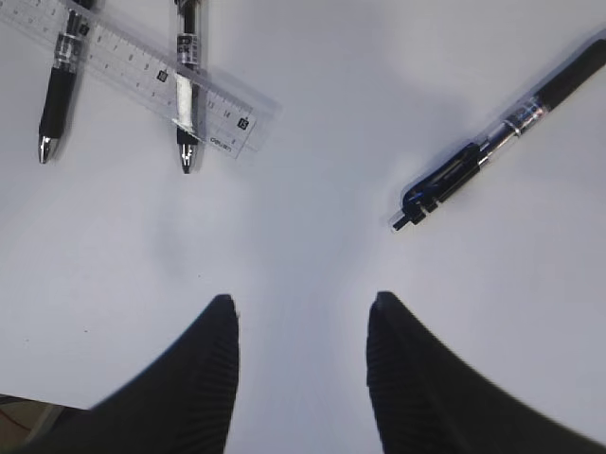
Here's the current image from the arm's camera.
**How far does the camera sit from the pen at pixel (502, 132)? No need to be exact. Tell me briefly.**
Maybe 23cm.

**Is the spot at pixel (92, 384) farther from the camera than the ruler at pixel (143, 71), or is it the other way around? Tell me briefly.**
The spot at pixel (92, 384) is deeper.

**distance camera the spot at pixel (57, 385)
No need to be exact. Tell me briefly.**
About 29cm from the camera.

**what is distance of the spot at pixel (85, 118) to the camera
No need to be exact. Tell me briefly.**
27cm.

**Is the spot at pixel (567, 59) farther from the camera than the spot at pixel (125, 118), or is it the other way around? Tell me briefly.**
The spot at pixel (125, 118) is deeper.

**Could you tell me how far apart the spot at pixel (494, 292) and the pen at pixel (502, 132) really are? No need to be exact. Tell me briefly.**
approx 8cm

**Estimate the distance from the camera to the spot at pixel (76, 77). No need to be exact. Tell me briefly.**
The spot at pixel (76, 77) sits about 26cm away.

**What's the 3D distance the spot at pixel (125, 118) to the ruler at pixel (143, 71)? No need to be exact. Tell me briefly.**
About 3cm apart.

